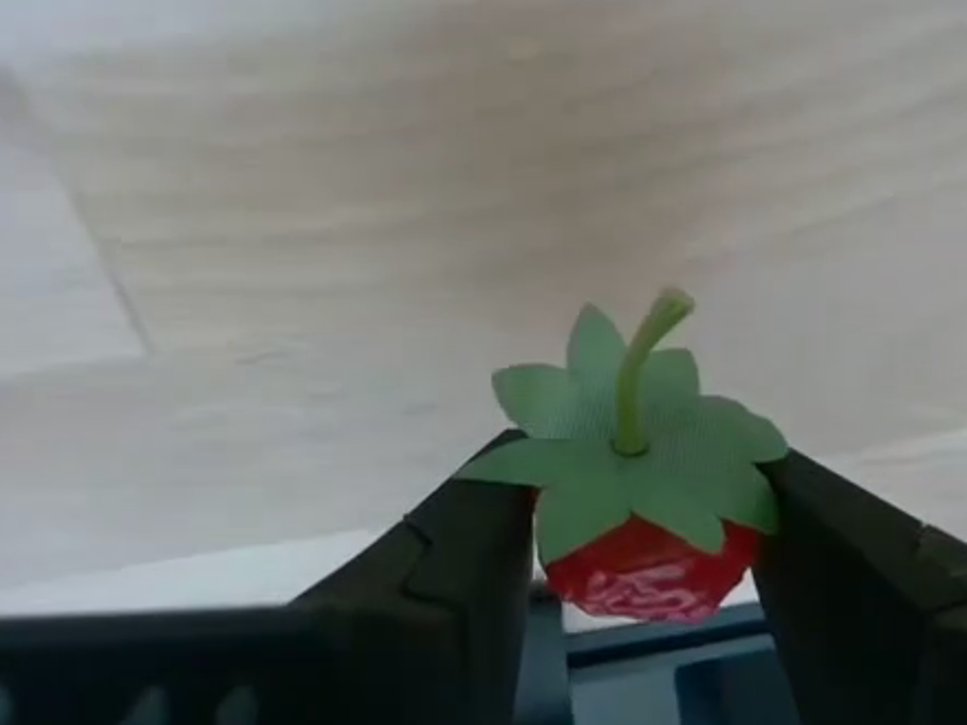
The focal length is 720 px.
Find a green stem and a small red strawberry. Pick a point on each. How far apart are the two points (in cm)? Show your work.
Green stem: pixel (670, 309), depth ≈ 10.2 cm
Small red strawberry: pixel (639, 452), depth ≈ 9.0 cm
Difference in the image plane ≈ 1.9 cm
Depth difference = 10.2 - 9.0 = 1.2 cm
Straight-line distance = sqrt(difference in the image plane^2 + depth difference^2) = sqrt(1.9^2 + 1.2^2) = 2.2 cm
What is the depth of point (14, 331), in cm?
11.8
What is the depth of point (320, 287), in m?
0.12
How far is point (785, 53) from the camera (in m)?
0.11
